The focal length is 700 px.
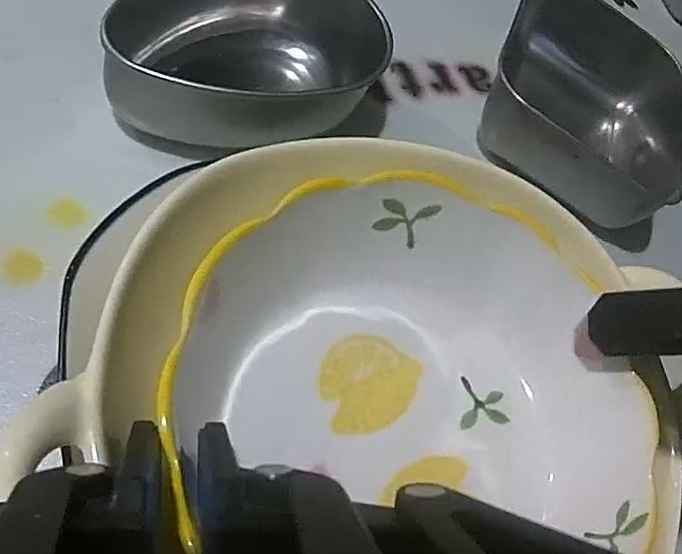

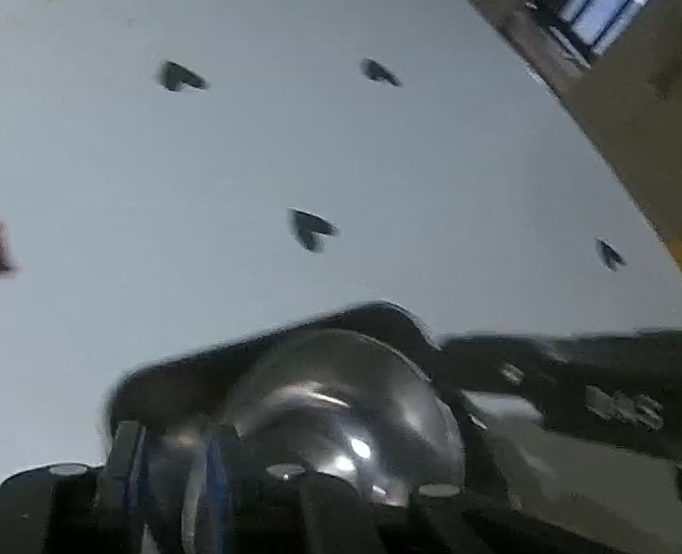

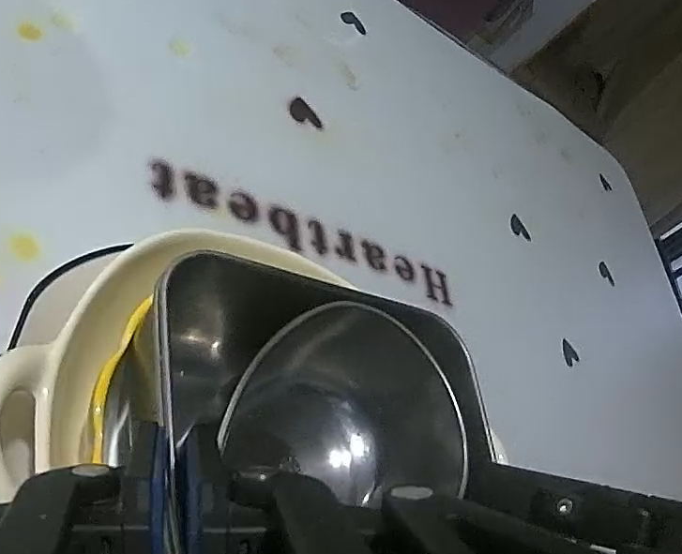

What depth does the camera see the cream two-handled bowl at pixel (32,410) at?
17.3 centimeters
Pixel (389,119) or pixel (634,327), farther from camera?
pixel (634,327)
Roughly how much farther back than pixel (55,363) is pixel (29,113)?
11.8 centimeters
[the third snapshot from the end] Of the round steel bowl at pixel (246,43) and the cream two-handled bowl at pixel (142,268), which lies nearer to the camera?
the cream two-handled bowl
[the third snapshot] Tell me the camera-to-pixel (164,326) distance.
17.3 centimeters
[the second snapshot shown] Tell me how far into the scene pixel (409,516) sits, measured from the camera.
9.5 centimeters
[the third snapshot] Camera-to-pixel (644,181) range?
277.1 centimeters
